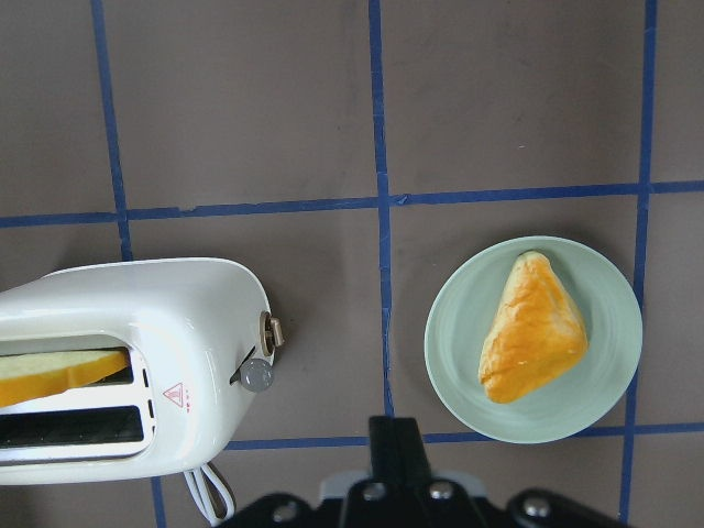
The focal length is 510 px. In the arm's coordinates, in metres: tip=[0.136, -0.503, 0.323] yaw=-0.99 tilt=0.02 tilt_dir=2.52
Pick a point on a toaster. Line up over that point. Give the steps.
Toaster: at (191, 319)
Going straight down, the gripper lands at: (375, 283)
Offset right in the picture ≈ -0.124 m
Offset up in the picture ≈ 0.002 m
Picture right, in the arm's axes = (cos(yaw), sin(yaw)) = (cos(-0.99), sin(-0.99)) = (0.549, -0.836)
Picture up, in the arm's axes = (-sin(yaw), cos(yaw)) = (0.836, 0.549)
Move = offset right · picture right + offset up · picture up = -0.124 · (0.549, -0.836) + 0.002 · (0.836, 0.549) = (-0.066, 0.105) m
Target = tip + move = (0.136, -0.503) + (-0.066, 0.105) = (0.070, -0.398) m
Length of the move = √((-0.066)² + 0.105²) = 0.124 m
Lined up already (within 0.02 m)? 0.124 ≥ 0.02, so no
